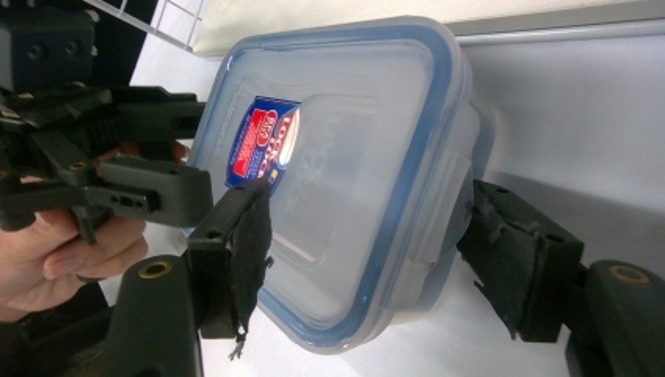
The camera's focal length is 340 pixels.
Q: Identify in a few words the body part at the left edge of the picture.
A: A person's hand
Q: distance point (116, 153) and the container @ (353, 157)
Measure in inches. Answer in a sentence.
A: In the real scene, point (116, 153) and the container @ (353, 157) are separated by 6.7 inches, point to point.
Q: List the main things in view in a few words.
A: Plastic container, black grippers, a hand, white surface
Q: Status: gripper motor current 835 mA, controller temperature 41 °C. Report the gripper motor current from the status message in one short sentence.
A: The gripper motor current is 835 mA.
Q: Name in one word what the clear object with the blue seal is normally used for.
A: Storage
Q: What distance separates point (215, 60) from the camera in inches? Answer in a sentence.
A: Measured from the camera, point (215, 60) is 11.7 inches away.
